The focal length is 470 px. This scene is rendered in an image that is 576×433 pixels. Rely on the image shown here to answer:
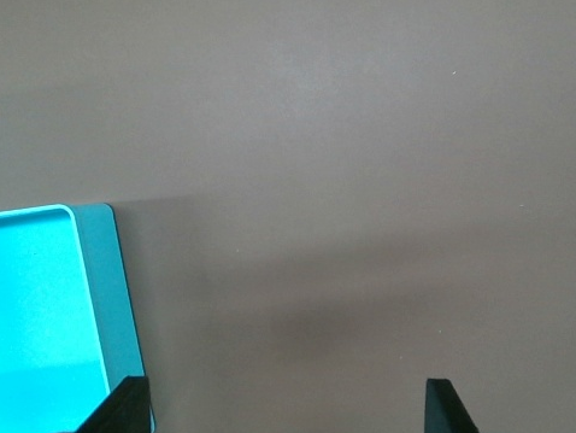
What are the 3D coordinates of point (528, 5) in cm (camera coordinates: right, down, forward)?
(27.0, -23.7, 50.1)

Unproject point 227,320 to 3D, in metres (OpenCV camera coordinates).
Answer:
(-0.075, 0.129, 0.588)

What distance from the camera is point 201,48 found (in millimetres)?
541

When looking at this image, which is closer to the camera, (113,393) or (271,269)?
(113,393)

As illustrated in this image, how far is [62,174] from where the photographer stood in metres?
0.58

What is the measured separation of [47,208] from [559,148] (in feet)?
1.84

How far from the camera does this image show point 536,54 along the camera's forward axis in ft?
1.67

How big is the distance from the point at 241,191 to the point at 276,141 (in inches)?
2.84

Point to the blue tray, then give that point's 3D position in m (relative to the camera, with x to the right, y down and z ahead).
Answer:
(16,327), at (-0.342, 0.140, 0.612)

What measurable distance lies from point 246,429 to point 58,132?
437 mm

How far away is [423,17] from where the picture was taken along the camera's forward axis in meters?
0.51

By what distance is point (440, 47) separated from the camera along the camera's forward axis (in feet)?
1.70

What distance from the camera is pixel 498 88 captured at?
518mm

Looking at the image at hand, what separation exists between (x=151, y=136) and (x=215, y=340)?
0.26 m

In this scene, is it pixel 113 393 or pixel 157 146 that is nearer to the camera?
pixel 113 393

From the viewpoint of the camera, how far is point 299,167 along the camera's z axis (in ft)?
1.81

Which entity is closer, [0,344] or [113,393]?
[113,393]

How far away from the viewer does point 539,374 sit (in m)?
0.56
